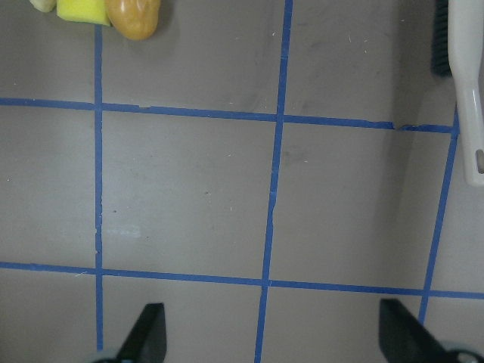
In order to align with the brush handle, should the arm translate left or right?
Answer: Right
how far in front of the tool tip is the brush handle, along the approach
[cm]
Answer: Around 25.6 centimeters
